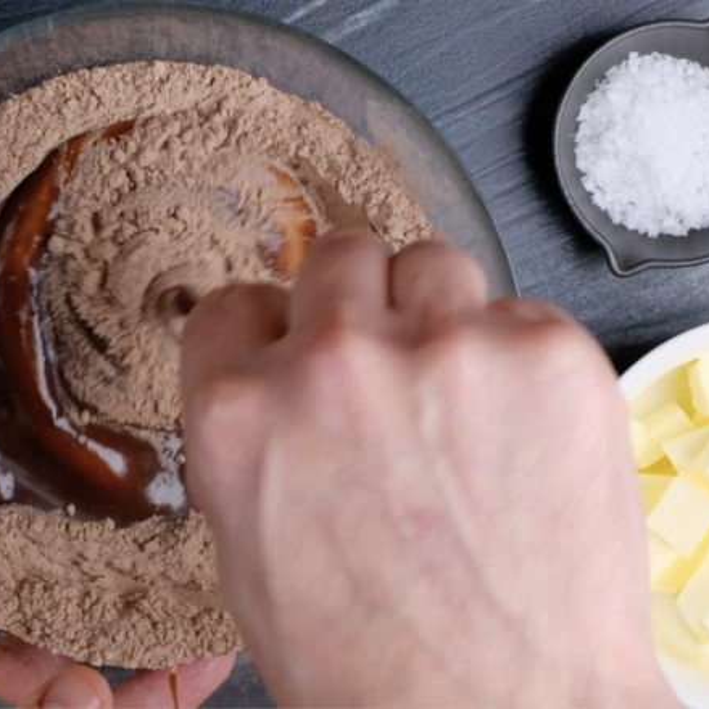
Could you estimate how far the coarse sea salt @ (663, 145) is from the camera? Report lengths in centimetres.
34.1 cm
